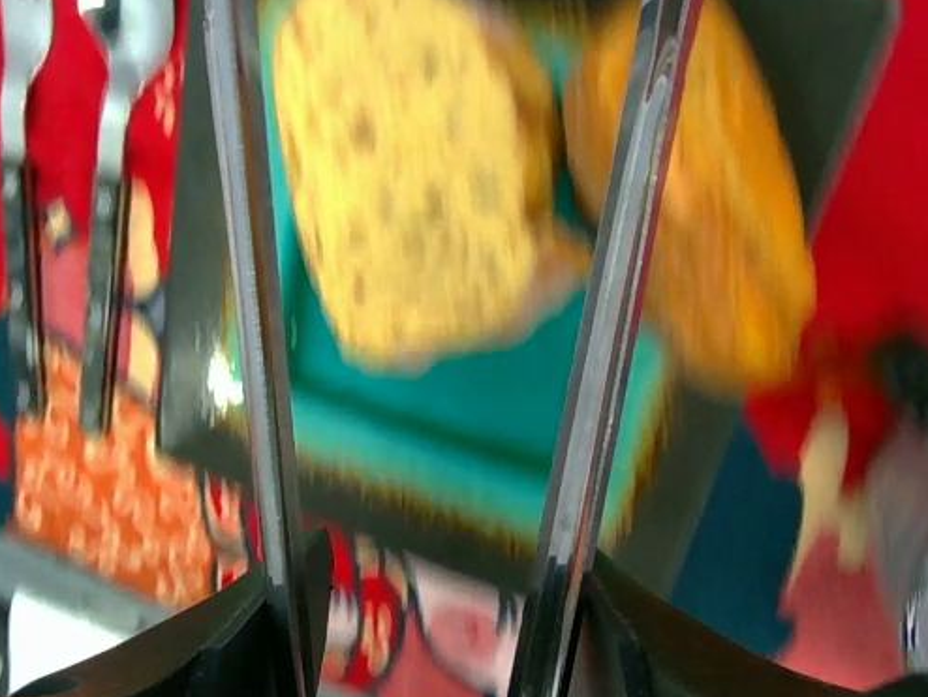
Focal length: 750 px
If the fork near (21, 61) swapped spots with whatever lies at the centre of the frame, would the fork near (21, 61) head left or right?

Right

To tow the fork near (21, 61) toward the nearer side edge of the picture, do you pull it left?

Yes

